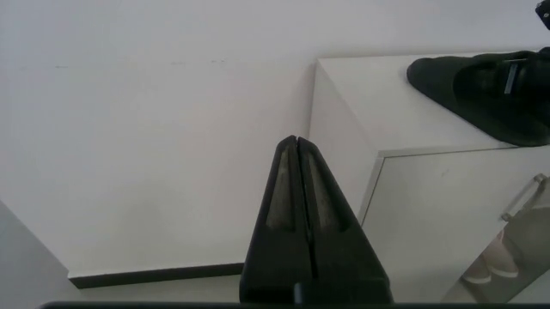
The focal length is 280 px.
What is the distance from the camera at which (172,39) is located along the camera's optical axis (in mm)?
417

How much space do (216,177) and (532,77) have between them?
0.53 m

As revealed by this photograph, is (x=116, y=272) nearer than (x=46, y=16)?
No

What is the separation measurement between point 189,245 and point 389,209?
0.56 m

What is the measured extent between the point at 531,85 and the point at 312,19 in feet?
0.98

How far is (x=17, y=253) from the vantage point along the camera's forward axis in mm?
847

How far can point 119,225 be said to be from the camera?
65.6 cm

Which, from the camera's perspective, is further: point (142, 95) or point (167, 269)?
point (167, 269)

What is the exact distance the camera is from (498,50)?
1.612ft

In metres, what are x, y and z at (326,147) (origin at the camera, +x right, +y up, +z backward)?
(0.083, 0.018, -0.453)

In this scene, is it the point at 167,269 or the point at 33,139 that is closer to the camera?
the point at 33,139

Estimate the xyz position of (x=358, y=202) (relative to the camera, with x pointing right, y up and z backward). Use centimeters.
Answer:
(10.2, -5.4, -34.0)

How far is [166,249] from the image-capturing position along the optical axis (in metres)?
0.74

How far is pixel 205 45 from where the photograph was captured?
16.84 inches

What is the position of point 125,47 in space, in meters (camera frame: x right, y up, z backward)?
(-0.223, 0.166, -0.416)

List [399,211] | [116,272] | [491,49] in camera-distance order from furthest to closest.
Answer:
[116,272]
[491,49]
[399,211]

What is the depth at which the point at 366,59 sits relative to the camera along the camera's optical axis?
458mm

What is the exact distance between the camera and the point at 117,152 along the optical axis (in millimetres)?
529

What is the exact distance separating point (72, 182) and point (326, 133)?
51.0cm

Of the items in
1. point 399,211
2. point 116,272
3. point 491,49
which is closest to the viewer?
point 399,211

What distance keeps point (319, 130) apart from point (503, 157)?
256 millimetres

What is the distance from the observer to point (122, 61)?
0.43 metres

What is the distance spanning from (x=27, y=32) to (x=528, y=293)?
39.24 inches
